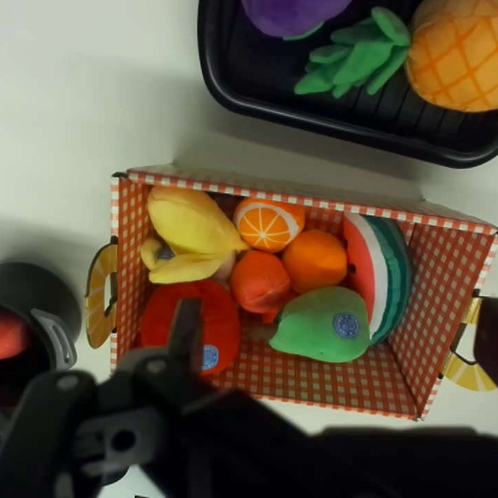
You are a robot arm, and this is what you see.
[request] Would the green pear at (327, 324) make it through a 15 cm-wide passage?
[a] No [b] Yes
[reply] b
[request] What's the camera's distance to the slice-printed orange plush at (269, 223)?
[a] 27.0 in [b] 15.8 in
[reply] b
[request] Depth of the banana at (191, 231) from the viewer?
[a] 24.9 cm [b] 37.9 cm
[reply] b
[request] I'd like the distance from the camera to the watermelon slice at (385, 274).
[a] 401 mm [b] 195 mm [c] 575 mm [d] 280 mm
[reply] a
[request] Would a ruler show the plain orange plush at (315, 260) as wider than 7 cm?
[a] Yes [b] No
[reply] b
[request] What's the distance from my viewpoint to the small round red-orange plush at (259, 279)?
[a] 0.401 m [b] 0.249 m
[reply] a
